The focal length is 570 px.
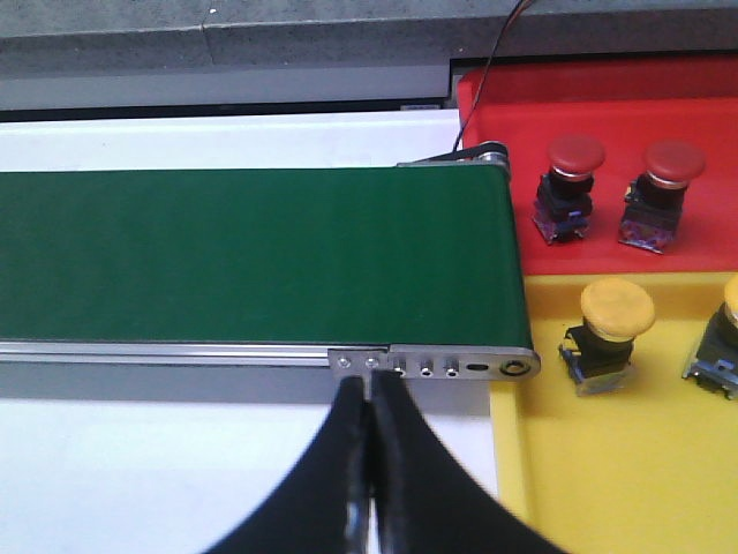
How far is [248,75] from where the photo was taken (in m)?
0.56

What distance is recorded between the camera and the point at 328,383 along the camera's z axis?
37.4 centimetres

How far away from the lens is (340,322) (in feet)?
1.05

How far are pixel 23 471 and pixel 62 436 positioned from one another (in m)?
0.03

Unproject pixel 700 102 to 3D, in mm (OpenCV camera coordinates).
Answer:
(310, -149, 530)

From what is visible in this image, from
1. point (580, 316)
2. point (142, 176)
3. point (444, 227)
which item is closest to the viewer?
point (444, 227)

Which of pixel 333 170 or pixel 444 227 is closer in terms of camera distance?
pixel 444 227

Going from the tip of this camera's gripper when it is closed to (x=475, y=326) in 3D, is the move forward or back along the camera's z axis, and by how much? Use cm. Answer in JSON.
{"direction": "forward", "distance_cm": 19.5}

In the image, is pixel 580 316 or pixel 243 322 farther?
pixel 580 316

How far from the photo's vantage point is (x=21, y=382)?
39.8 centimetres

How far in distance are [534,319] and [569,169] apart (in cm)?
10.3

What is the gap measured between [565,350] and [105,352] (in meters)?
0.27

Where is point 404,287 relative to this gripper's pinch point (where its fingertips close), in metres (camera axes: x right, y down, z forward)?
(0.020, -0.018, 0.217)

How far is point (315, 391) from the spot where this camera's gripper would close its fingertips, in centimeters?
26.5

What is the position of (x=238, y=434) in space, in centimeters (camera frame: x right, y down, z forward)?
(-8.0, 10.7, 35.8)

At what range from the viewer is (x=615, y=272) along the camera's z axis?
0.38 metres

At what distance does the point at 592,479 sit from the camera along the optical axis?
31.9 cm

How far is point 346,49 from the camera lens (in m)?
0.52

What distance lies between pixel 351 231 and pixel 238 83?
282mm

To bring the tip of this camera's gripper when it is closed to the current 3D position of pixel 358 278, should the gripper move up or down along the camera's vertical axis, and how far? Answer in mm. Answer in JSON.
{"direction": "up", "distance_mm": 23}

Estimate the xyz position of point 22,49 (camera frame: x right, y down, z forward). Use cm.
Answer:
(-32.3, -20.2, 53.9)

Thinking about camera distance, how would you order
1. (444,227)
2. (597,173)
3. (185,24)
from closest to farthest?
(444,227)
(597,173)
(185,24)

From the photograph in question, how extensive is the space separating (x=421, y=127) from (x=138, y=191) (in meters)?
0.27

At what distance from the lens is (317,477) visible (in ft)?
0.25

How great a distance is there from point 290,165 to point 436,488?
47.8 cm

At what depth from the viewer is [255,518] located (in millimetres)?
67

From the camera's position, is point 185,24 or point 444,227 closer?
point 444,227
